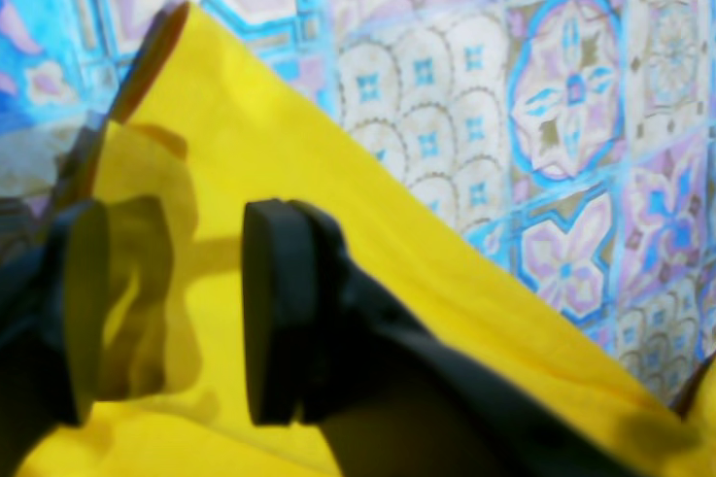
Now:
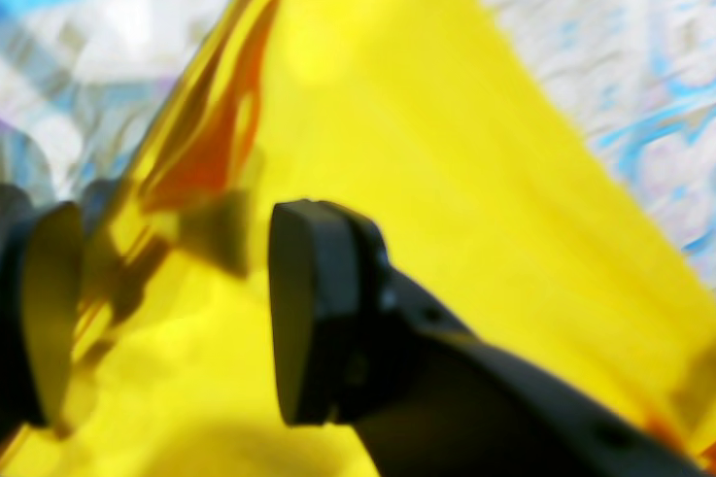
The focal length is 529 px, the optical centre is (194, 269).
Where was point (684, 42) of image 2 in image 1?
[544, 140]
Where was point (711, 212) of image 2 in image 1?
[603, 285]
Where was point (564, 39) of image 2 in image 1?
[426, 149]
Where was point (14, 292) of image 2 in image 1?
on the gripper
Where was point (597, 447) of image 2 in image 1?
on the gripper
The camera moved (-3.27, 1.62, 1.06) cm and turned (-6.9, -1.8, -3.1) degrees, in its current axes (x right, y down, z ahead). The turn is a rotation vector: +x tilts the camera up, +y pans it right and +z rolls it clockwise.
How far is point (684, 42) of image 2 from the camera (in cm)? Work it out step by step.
In image 1: (544, 140)
Lens distortion: too large to triangulate
Estimated depth ≈ 21.7 cm
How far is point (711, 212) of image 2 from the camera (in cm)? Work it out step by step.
In image 1: (603, 285)
Lens distortion: too large to triangulate
Estimated depth ≈ 26.3 cm
